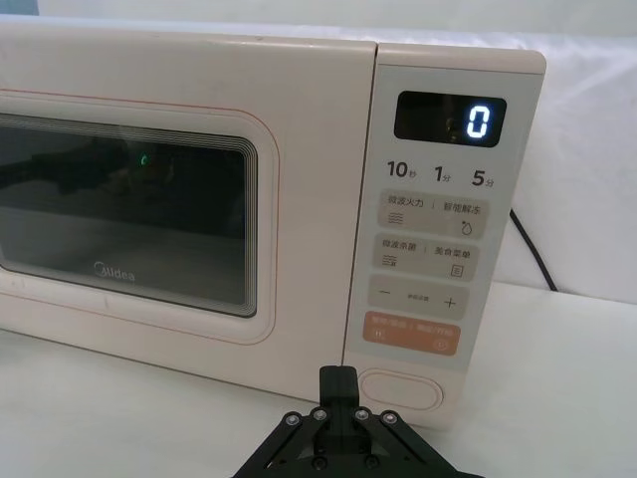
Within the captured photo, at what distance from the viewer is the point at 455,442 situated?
28.5cm

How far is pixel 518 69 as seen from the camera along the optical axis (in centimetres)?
18.4

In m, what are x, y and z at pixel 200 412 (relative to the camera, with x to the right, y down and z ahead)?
(-0.090, 0.125, 0.291)

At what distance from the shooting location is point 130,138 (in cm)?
24.7

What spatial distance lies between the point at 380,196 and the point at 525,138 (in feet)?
0.255

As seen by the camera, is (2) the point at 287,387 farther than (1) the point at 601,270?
No

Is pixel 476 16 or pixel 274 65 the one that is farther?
pixel 476 16

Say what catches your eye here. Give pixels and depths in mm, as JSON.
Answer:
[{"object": "button", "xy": [400, 391], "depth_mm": 266}, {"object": "orange key", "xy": [412, 333], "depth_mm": 248}, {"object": "control panel", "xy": [433, 249], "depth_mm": 225}]

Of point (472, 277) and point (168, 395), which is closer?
point (472, 277)

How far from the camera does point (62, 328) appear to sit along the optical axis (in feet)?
1.064

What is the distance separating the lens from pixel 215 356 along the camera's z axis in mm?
294

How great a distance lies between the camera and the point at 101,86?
0.768ft

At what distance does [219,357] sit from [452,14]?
52.4cm

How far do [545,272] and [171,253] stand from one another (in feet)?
1.526

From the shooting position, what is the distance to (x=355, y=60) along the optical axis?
199mm

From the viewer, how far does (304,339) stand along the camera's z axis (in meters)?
0.270

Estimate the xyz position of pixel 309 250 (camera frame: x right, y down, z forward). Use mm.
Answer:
(-8, 3, 244)

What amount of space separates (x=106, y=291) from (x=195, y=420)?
0.395 feet
